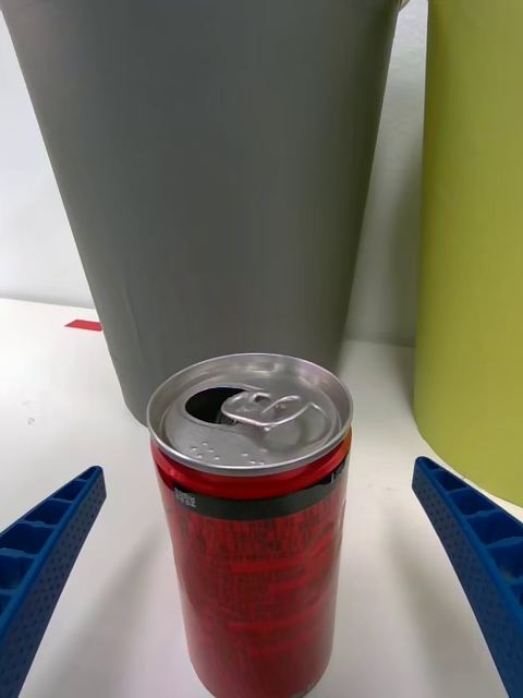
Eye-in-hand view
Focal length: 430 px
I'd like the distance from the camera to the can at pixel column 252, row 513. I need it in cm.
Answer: The can at pixel column 252, row 513 has a depth from the camera of 9.2 centimeters.
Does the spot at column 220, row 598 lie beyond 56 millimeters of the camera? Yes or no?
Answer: Yes.
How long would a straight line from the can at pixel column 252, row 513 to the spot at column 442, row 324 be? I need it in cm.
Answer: The can at pixel column 252, row 513 and the spot at column 442, row 324 are 16.1 centimeters apart.
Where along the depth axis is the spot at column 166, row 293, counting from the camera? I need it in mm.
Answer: In camera coordinates, the spot at column 166, row 293 has a depth of 210 millimeters.
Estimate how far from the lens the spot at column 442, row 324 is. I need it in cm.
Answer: The z-distance from the camera to the spot at column 442, row 324 is 21.4 centimeters.
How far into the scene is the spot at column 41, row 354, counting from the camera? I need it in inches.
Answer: Along the camera's viewing axis, the spot at column 41, row 354 is 14.8 inches out.
